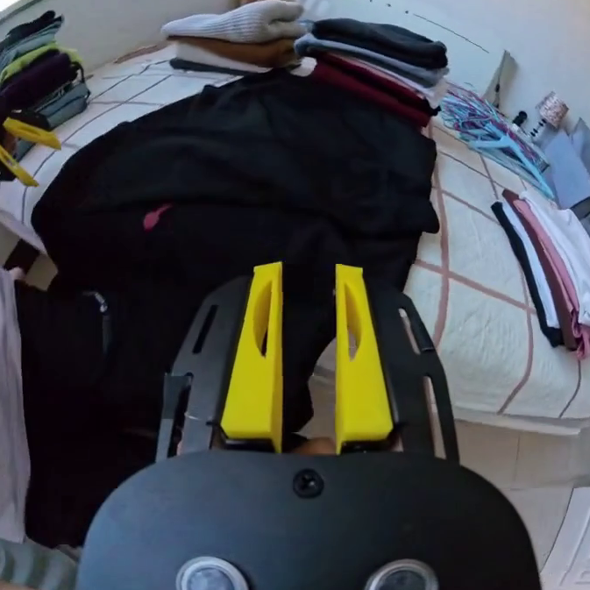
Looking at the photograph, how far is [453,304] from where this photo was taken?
0.272m

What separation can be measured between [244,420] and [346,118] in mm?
551

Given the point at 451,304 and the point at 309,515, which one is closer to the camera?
the point at 309,515

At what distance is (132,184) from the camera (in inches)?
10.94

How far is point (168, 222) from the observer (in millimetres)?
265

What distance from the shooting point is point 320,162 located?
0.326m

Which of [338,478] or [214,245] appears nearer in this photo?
[338,478]

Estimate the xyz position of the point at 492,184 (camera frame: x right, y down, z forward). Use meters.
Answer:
(0.489, -0.284, 0.452)

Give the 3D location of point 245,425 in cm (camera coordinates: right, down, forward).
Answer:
(-1.4, 3.5, 6.0)

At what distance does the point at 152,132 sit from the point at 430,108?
56.0 centimetres

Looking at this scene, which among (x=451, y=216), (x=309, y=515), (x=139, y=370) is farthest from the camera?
(x=451, y=216)

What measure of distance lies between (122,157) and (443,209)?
1.718 feet

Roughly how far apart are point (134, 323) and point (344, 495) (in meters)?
0.271

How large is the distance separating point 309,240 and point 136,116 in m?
0.480

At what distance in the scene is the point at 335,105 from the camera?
0.436 meters

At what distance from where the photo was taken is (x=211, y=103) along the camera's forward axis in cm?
38.2

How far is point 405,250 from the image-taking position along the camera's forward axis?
28.3 cm

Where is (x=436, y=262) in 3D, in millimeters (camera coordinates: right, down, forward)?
(189, -45, 294)

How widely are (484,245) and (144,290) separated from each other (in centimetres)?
50.2

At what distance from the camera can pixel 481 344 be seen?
258mm

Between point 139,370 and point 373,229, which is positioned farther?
point 373,229

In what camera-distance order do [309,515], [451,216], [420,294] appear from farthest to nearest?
[451,216]
[420,294]
[309,515]

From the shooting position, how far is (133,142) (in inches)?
12.06
